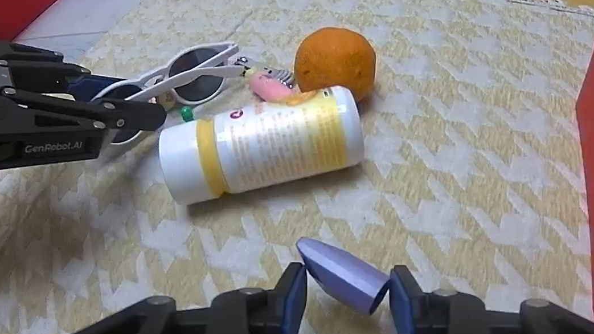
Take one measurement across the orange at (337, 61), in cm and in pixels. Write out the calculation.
Real span ≈ 5.1 cm
Edge pixels: (295, 54), (375, 69)
Span in pixels = √((375 - 295)² + (69 - 54)²) = 81 px
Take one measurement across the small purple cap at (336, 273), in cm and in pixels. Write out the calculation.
Real span ≈ 1.6 cm
Edge pixels: (326, 292), (349, 253)
Span in pixels = √((349 - 326)² + (292 - 253)²) = 45 px
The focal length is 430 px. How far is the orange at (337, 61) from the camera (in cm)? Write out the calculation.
Distance = focal length × real span / span in pixels = 430 × 5.1 / 81 = 27.1 cm
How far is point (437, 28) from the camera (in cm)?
34.4
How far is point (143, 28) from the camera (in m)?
0.396
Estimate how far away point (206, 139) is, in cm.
20.9
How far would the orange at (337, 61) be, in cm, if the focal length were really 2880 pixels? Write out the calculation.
Distance = focal length × real span / span in pixels = 2880 × 5.1 / 81 = 181.3 cm
